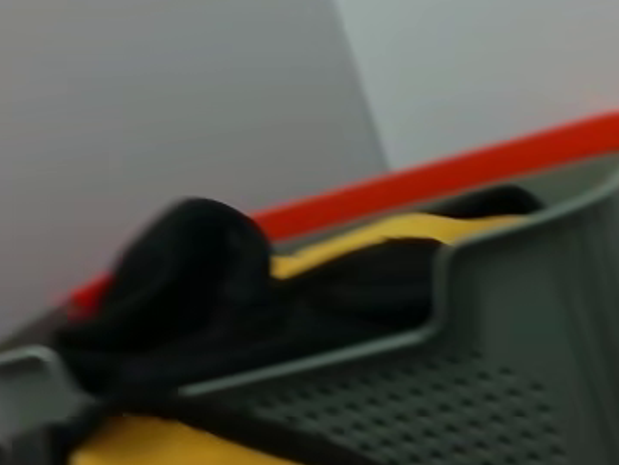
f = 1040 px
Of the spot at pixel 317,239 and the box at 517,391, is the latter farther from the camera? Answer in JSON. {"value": false}
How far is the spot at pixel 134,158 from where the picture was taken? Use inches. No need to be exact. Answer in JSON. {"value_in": 30}
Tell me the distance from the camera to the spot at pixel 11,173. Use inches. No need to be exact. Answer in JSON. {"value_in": 29}
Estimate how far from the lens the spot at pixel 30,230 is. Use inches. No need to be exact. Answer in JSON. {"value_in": 29}
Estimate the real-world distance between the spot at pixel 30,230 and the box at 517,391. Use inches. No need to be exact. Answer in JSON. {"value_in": 16}
